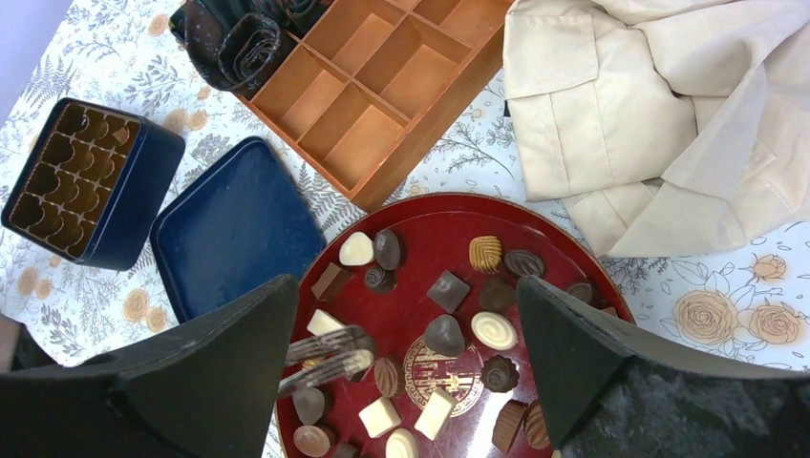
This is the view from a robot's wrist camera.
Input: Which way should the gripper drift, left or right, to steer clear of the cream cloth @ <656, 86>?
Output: left
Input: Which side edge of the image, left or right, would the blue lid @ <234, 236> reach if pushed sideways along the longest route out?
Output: right
